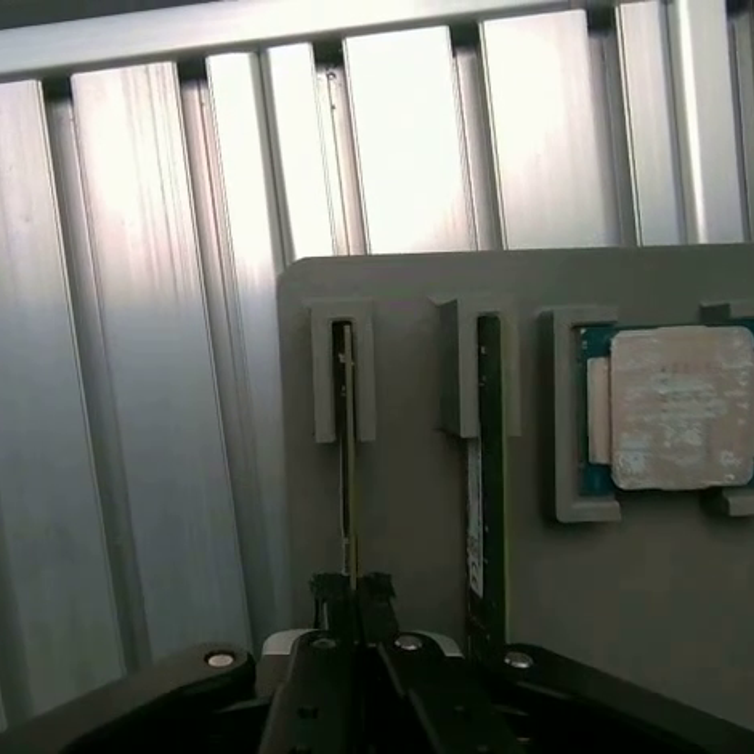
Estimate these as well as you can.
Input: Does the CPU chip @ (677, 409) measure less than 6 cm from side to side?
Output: yes
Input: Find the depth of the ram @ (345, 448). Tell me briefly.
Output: Looks like 16.1 cm.
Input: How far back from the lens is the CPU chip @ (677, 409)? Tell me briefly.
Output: Estimated at 16.4 cm.
